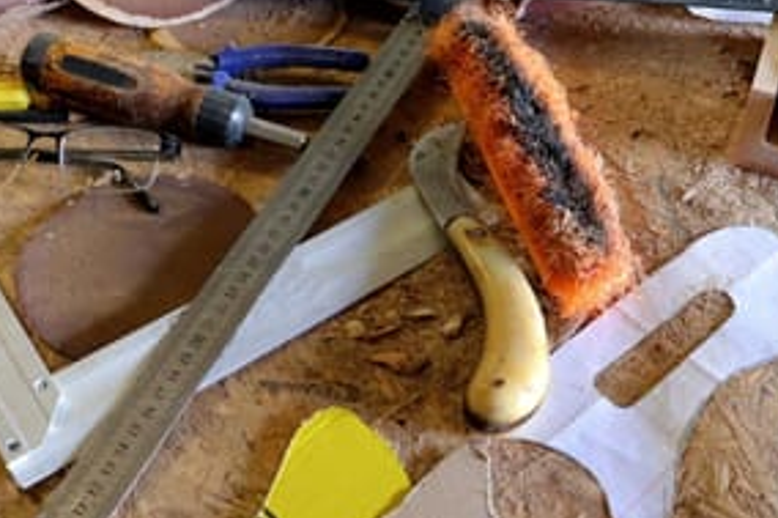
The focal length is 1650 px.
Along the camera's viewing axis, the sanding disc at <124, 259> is 89.8 centimetres out.
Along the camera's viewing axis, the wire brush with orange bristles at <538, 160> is 90.6 centimetres out.
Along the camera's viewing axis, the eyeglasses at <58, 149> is 95.1 centimetres out.
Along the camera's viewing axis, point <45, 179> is 94.9 centimetres out.
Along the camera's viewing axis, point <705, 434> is 83.2 centimetres out.
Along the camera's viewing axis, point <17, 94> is 96.9 centimetres out.
